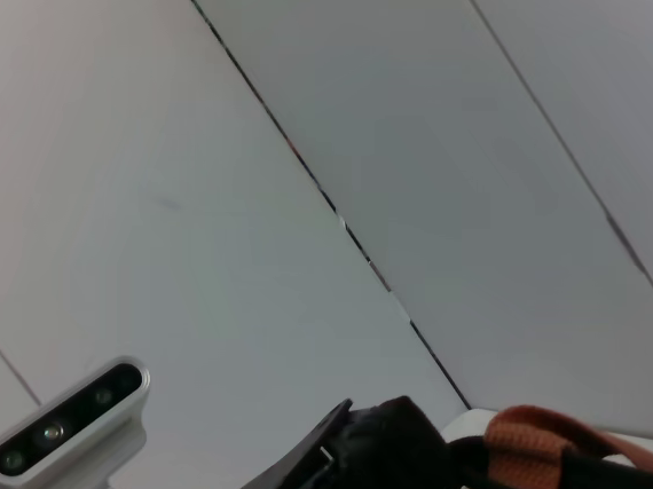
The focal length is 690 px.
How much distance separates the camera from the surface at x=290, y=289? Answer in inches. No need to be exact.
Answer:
33
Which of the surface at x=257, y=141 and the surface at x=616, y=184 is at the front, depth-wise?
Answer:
surface at x=616, y=184
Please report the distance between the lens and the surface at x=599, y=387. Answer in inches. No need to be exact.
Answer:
25
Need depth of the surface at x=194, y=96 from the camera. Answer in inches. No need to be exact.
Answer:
32
